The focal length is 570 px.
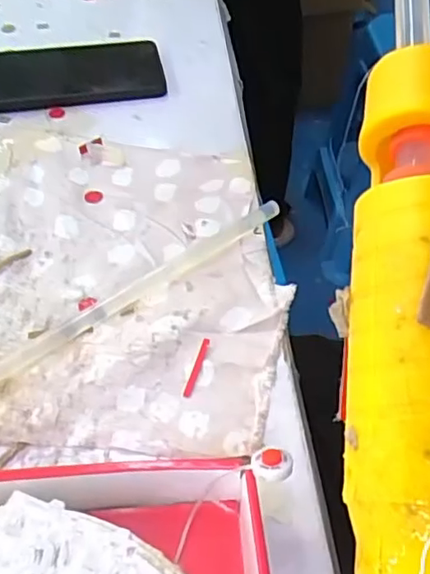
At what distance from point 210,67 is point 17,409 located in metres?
0.38

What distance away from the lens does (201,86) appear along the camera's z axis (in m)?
0.55

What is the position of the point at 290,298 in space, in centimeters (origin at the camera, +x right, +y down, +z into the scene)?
(5.0, 0.8, 37.7)

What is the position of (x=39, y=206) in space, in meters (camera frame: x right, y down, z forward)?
(-0.130, -0.059, 0.435)

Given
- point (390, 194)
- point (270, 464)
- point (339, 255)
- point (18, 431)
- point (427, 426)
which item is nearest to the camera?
point (427, 426)

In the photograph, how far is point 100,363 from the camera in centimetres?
34.6

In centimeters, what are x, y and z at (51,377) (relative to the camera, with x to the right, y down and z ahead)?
(-9.7, 5.4, 34.2)

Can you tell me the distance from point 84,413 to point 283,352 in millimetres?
127

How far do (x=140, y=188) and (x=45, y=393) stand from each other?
0.603 feet

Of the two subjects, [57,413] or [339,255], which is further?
[339,255]

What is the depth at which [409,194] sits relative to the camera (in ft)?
0.49

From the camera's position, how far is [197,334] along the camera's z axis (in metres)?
0.36

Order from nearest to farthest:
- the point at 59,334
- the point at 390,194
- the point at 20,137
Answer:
the point at 390,194
the point at 59,334
the point at 20,137

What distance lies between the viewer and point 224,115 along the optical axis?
51.2 centimetres

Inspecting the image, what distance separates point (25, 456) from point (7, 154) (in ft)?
0.87

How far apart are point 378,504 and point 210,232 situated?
12.37 inches

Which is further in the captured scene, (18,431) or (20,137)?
(20,137)

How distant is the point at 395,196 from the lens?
0.15m

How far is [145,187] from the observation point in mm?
451

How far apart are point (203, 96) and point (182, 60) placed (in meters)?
0.06

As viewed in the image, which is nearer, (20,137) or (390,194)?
(390,194)

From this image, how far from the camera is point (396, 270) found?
141 mm

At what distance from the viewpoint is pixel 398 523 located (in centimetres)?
11.7
